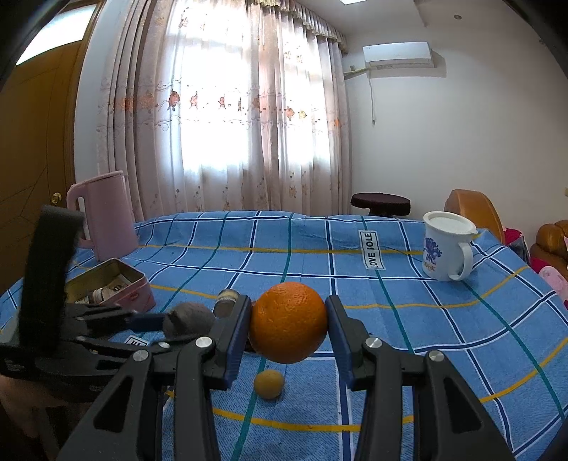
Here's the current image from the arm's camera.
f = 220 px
What is the distance between the camera and the orange seen at x=289, y=321?
(1) 5.4cm
(2) 10.0cm
(2)

Given the spot at x=393, y=90 and the spot at x=157, y=365, return the one closer to the camera.
(1) the spot at x=393, y=90
(2) the spot at x=157, y=365
(2)

Compare the depth of the spot at x=307, y=94 and the spot at x=415, y=182; which is closer to the camera?
(1) the spot at x=307, y=94
(2) the spot at x=415, y=182
(1)

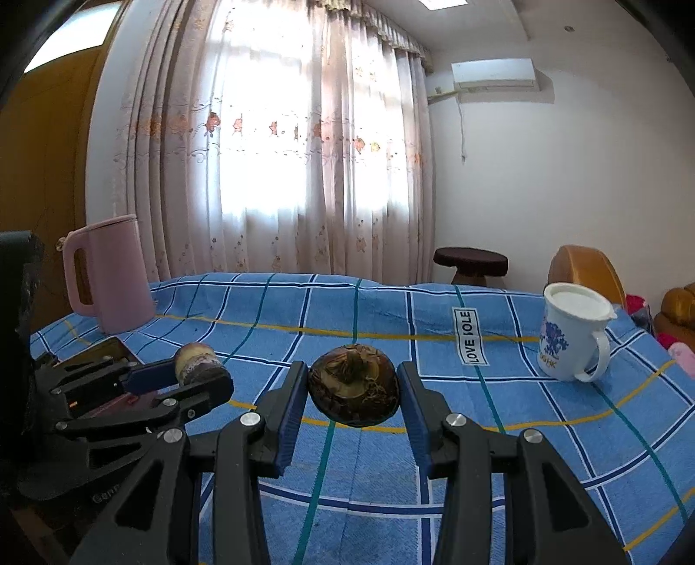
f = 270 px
What is the distance between the camera and the white mug seen at x=571, y=333?
(1) 12.0cm
(2) 21.6cm
(2)

Given the dark stool seen at x=471, y=261 and the dark brown round fruit seen at x=354, y=391, return the one closer to the camera.
(1) the dark brown round fruit
(2) the dark stool
(1)

Compare the depth of the spot at x=319, y=514 and the spot at x=210, y=440; which is closer to the camera?
(1) the spot at x=210, y=440
(2) the spot at x=319, y=514
(1)

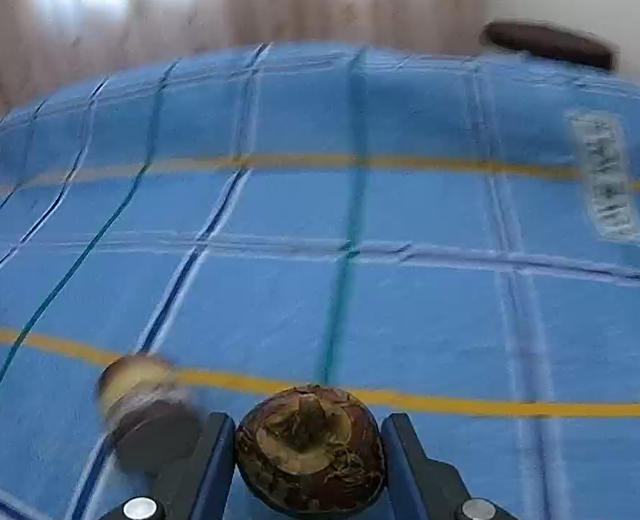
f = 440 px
What is the distance between the camera and the spot at x=86, y=469?
(1) 53.9cm
(2) 26.5cm
(3) 13.0cm
(4) 109.6cm
(3)

Given the dark brown round fruit seen at x=312, y=461 and the spot at x=383, y=301, return the one closer to the camera.
(1) the dark brown round fruit seen at x=312, y=461
(2) the spot at x=383, y=301
(1)

Compare the depth of the spot at x=243, y=352 and the spot at x=216, y=146; which is closer to the camera?
(1) the spot at x=216, y=146
(2) the spot at x=243, y=352
(2)

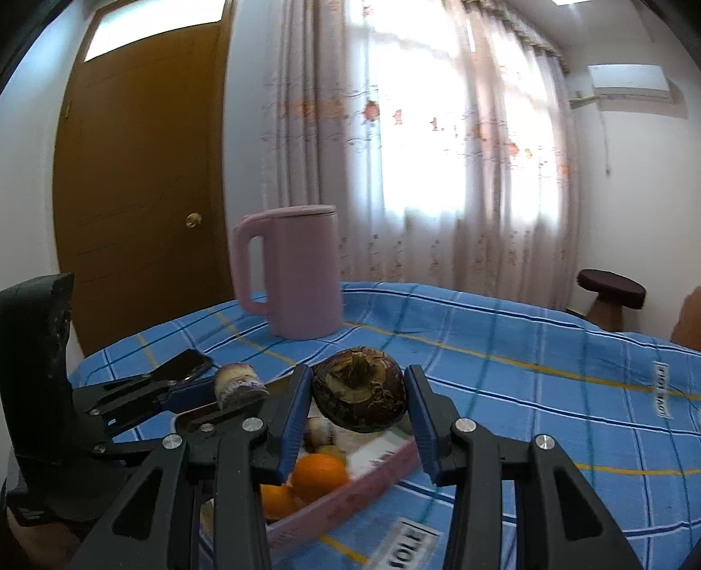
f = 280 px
What is the distance between the camera and the spot at x=384, y=228?
(1) 115.8cm
(2) 25.3cm
(3) 54.1cm
(1)

Given the dark brown mangosteen seen at x=360, y=393 and the sugarcane seen at x=238, y=384, return the one closer to the camera.
(1) the dark brown mangosteen
(2) the sugarcane
(1)

Compare the depth of the spot at x=409, y=184 and the spot at x=461, y=409; which is closer to the camera?
(1) the spot at x=409, y=184
(2) the spot at x=461, y=409
(2)

